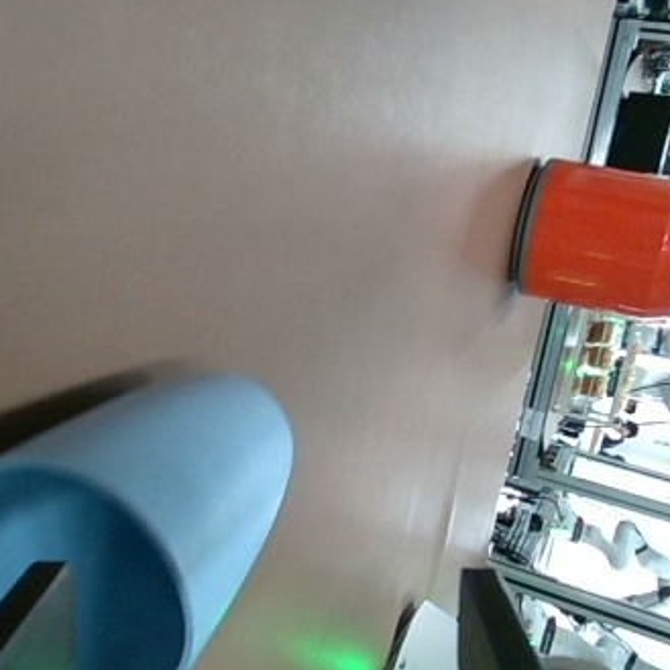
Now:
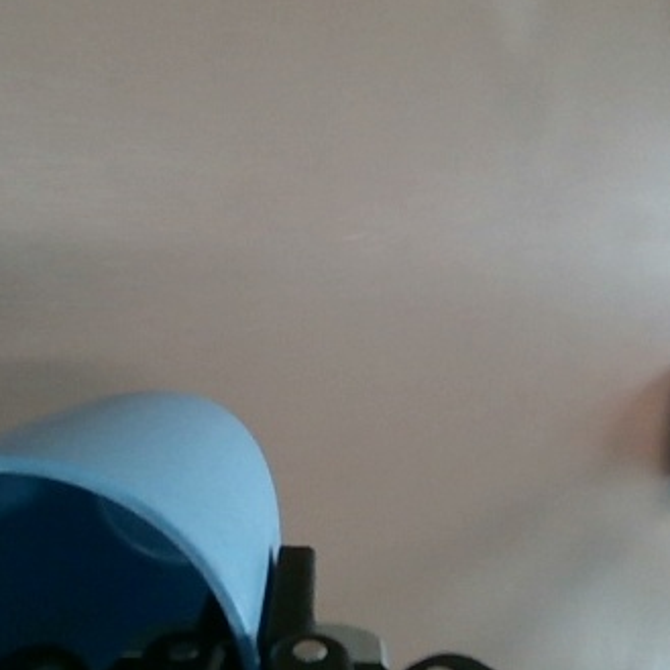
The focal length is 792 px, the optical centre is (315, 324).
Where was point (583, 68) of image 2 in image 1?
out of view
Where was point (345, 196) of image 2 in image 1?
out of view
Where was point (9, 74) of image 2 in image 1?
out of view
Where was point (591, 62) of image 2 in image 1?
out of view
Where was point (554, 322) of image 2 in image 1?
[457, 38]
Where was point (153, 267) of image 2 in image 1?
out of view
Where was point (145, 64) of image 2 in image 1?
out of view
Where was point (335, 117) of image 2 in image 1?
out of view
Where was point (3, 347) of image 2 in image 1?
out of view
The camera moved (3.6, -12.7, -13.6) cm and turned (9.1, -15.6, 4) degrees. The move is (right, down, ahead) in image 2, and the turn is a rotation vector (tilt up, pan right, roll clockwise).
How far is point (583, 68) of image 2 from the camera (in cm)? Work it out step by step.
Match in image 1: out of view, so can't triangulate
Estimated depth ≈ 68.1 cm
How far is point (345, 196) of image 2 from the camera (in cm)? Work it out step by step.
Match in image 1: out of view, so can't triangulate
Estimated depth ≈ 43.2 cm
